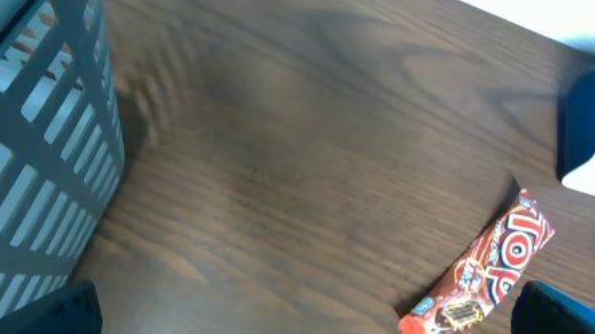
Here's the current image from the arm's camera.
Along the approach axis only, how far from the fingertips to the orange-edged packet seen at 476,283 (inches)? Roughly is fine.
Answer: 8 in
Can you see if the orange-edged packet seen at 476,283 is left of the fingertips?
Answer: No
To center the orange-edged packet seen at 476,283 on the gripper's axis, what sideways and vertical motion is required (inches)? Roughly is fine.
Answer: Right: 5 in, down: 7 in
